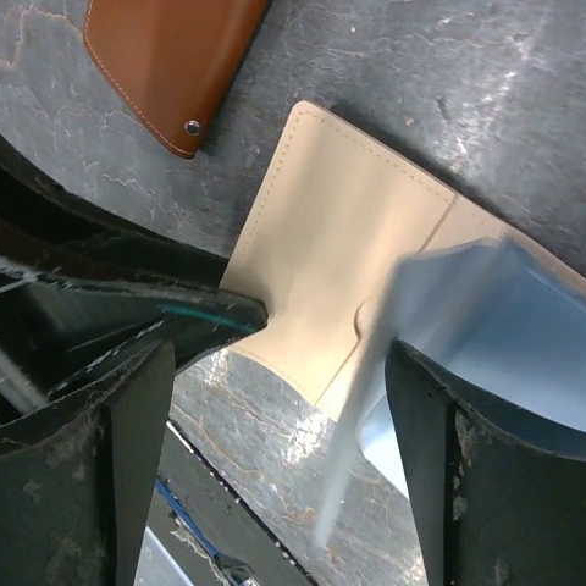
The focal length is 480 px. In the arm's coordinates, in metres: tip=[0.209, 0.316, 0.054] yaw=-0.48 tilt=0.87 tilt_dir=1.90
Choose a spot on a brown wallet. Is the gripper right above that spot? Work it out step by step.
Brown wallet: at (169, 54)
Where the gripper would land: (338, 319)
Error right in the image ~ -0.073 m
Error up in the image ~ 0.093 m
Image right, in the arm's axes = (cos(yaw), sin(yaw)) = (cos(-0.48), sin(-0.48)) = (0.887, -0.462)
Image up, in the arm's axes = (-sin(yaw), cos(yaw)) = (0.462, 0.887)
Move = error right * image right + error up * image up = -0.073 * (0.887, -0.462) + 0.093 * (0.462, 0.887) = (-0.022, 0.116) m
Goal = tip + move = (0.209, 0.316) + (-0.022, 0.116) = (0.187, 0.432) m
Distance to move = sqrt((-0.022)**2 + 0.116**2) = 0.118 m
Lined up (within 0.02 m)? 0.118 >= 0.02, so no
